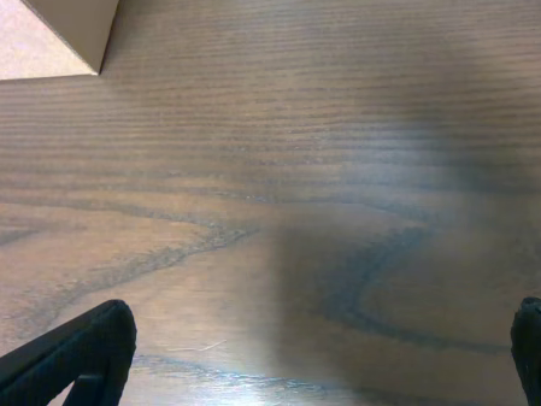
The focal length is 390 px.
tool-frame up/down offset to the box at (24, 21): Up: 7 cm.
fingertip plane to the box: 13 cm.
the box side relative to gripper (left/right): Left.
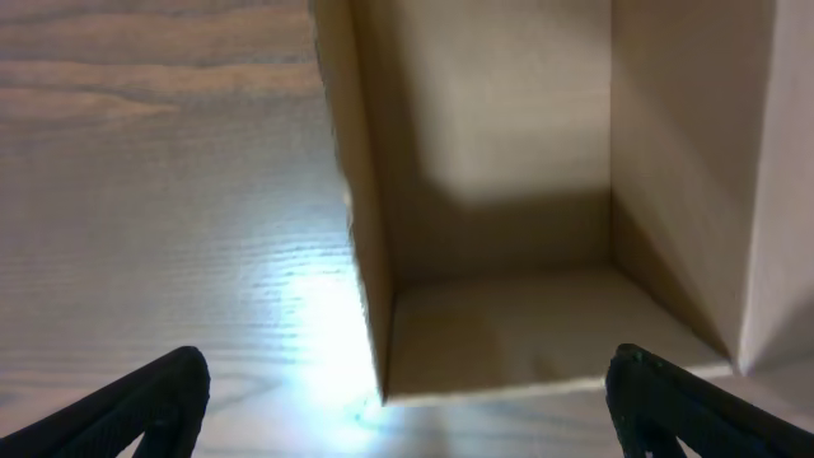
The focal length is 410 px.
tool-frame up/down offset to the box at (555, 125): Up: 3 cm.
fingertip plane to the box: 15 cm.
the box side relative to gripper (left/right): Right.
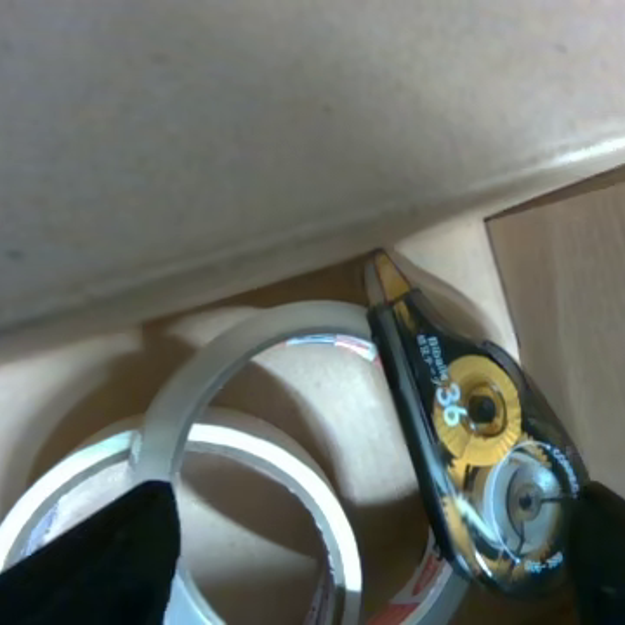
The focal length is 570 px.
tool-frame up/down offset to the box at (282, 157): Up: 6 cm.
